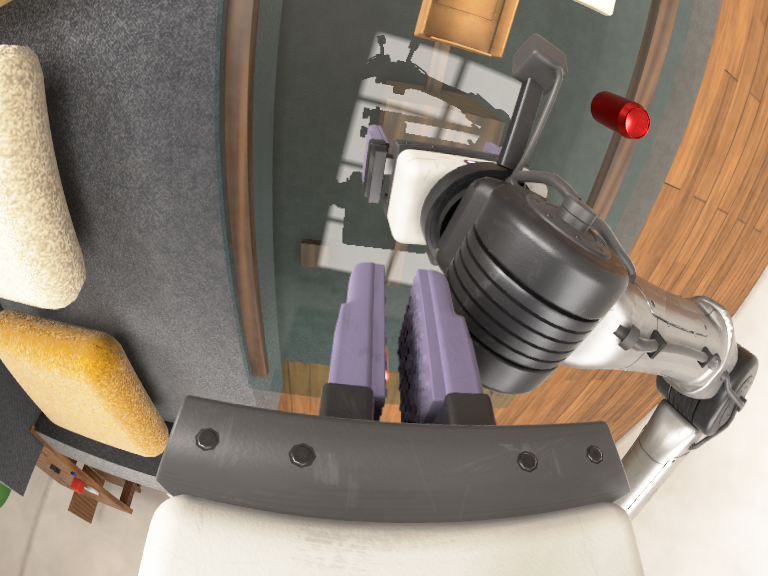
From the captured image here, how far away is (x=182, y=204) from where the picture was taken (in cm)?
68.4

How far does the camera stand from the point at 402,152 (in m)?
0.205

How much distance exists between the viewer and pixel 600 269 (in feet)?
0.360

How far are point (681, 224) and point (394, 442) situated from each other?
5.814 ft

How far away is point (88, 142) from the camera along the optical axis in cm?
56.5

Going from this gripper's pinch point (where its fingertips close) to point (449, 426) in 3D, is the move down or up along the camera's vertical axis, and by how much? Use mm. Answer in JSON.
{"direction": "down", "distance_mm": 20}

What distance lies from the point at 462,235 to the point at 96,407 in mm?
1173

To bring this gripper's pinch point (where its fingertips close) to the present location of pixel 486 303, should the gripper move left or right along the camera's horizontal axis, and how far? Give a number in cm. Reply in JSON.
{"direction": "right", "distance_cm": 3.6}

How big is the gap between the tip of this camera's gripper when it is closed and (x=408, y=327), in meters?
0.014

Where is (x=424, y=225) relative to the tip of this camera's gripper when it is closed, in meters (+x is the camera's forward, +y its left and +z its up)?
(0.066, -0.020, 0.042)

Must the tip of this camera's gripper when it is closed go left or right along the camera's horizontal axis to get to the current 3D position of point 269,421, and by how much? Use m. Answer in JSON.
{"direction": "left", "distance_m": 0.024}

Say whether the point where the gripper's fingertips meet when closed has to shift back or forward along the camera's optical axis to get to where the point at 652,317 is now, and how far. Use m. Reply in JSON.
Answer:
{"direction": "forward", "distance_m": 0.018}

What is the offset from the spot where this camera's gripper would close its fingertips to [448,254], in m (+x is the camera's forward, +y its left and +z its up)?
(0.060, -0.032, 0.025)

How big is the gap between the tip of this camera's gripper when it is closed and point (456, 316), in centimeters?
3.4

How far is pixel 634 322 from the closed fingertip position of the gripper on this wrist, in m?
0.116

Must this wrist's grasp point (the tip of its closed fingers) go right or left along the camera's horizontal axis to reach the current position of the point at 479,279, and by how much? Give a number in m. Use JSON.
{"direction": "right", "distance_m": 0.034}

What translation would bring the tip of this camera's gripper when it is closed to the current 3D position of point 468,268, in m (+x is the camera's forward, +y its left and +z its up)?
(0.009, -0.031, 0.015)

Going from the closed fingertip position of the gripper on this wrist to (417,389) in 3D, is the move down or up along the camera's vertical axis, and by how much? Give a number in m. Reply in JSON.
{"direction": "down", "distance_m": 0.020}

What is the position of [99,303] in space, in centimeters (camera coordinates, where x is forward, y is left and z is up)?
(86.8, 88.2, -4.8)

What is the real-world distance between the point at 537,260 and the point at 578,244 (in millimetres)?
20
